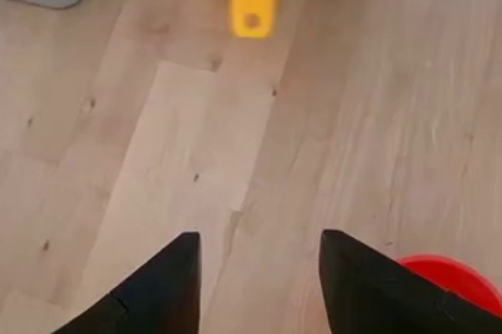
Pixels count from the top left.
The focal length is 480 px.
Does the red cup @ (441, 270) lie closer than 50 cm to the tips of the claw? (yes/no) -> Yes
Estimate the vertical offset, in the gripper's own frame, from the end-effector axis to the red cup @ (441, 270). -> 10.5 cm down
